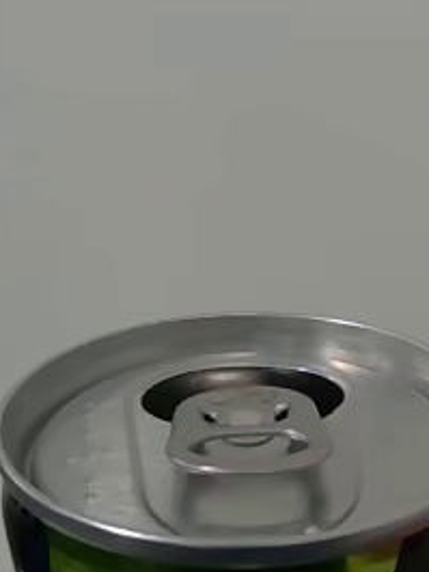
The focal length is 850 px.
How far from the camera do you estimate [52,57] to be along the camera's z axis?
392 mm

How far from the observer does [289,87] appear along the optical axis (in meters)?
0.289

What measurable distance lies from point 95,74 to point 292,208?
0.121 m

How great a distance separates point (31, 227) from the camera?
445mm

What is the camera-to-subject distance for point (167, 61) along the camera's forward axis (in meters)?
0.334

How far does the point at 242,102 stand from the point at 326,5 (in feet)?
0.168

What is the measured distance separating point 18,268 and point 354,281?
0.237m

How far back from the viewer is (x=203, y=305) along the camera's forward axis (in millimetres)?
353

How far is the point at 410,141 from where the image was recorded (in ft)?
0.844

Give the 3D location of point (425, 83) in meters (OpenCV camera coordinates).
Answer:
(0.061, -0.059, 0.249)

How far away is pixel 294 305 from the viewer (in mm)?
312

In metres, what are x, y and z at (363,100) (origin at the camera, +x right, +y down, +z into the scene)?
(0.046, -0.057, 0.267)

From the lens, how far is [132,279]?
1.271ft

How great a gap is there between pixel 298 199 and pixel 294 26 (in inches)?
2.23

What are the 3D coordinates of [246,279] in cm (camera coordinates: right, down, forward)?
(1.3, -0.2, 32.9)

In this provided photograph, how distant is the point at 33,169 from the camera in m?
0.430
